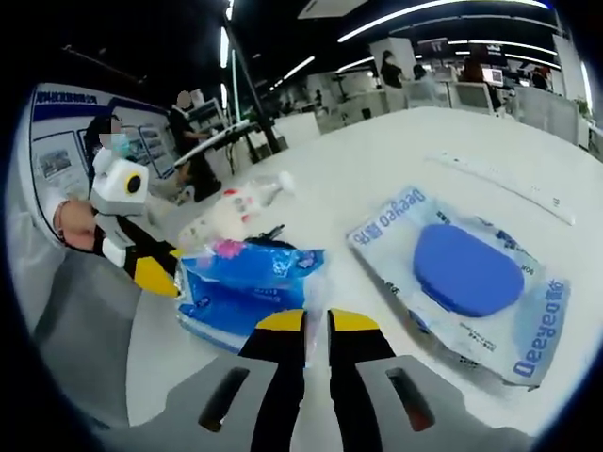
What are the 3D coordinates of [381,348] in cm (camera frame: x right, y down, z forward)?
(2.7, 5.1, 6.3)

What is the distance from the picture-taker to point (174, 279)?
15.5cm

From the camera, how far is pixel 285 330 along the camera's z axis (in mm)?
81

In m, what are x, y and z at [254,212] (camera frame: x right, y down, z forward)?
(-0.093, -0.011, 0.312)

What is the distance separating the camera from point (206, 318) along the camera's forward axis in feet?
0.447

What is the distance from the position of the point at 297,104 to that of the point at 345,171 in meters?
5.098

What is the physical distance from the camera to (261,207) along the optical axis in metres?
0.315

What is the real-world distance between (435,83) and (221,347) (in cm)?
317.7

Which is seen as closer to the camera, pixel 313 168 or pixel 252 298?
pixel 252 298

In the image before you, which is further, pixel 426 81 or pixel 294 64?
pixel 294 64

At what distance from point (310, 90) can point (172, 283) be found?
17.671 feet

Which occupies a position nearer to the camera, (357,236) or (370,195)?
(357,236)

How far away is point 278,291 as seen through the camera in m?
0.124

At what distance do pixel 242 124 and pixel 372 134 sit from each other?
0.381m

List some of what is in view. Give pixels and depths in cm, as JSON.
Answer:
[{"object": "tissue pack", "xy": [248, 286], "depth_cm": 13.4}, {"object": "blue pad bag", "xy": [467, 273], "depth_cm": 11.0}]

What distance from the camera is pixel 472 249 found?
0.410ft

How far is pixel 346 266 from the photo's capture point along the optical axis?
17.9 centimetres

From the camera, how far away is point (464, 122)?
43.6 cm
